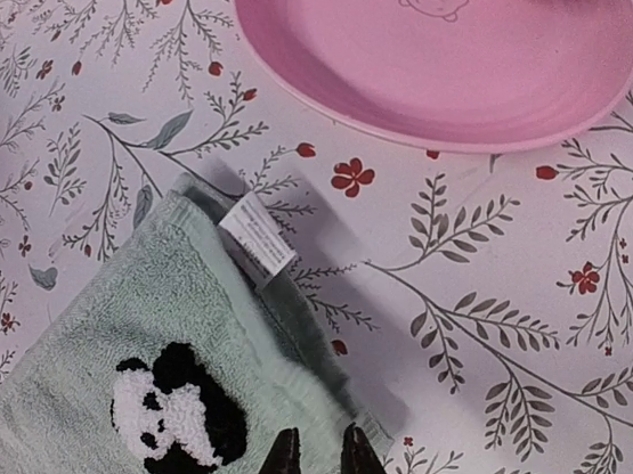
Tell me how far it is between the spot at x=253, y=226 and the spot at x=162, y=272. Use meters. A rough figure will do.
Roughly 0.05 m
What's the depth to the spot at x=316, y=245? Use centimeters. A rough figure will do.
Roughly 16 cm
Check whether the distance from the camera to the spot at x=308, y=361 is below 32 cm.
Yep
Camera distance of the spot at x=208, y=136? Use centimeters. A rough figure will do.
Roughly 17 cm
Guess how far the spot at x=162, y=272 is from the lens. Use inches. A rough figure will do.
Roughly 6 in
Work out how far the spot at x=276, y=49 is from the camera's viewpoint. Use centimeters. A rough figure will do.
Roughly 16 cm
